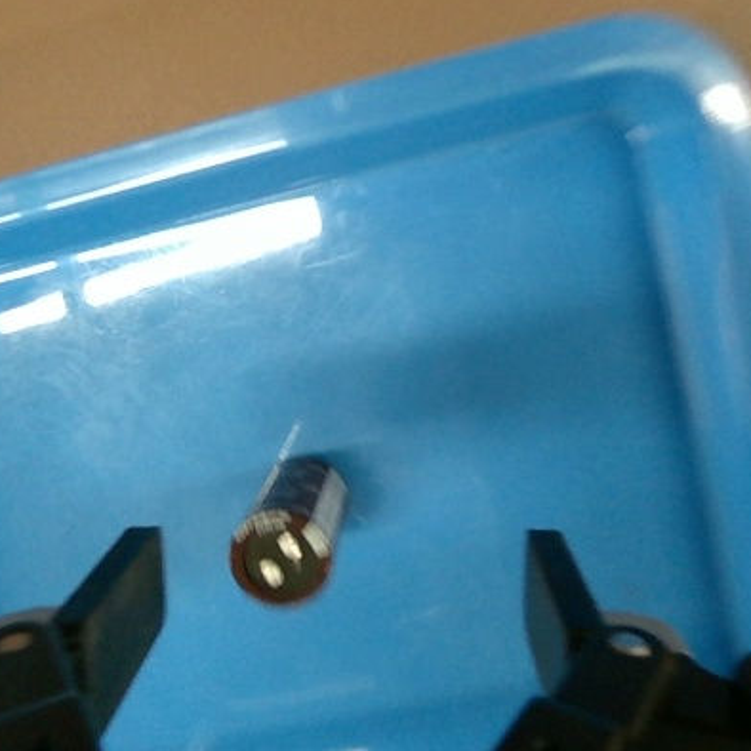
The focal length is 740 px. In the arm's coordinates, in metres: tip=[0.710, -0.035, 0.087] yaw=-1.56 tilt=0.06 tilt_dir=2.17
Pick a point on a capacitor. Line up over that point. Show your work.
Capacitor: at (288, 527)
Where the gripper would land: (371, 452)
Offset right in the image: about -0.020 m
Offset up in the image: about -0.006 m
Image right, in the arm's axes = (cos(yaw), sin(yaw)) = (cos(-1.56), sin(-1.56)) = (0.011, -1.000)
Image up, in the arm's axes = (-sin(yaw), cos(yaw)) = (1.000, 0.011)
Move = offset right * image right + offset up * image up = -0.020 * (0.011, -1.000) + (-0.006) * (1.000, 0.011) = (-0.006, 0.020) m
Goal = tip + move = (0.710, -0.035) + (-0.006, 0.020) = (0.704, -0.015) m
Distance to move = sqrt((-0.006)^2 + 0.020^2) = 0.021 m
Lined up before moving (within 0.02 m)? 0.021 >= 0.02, so no
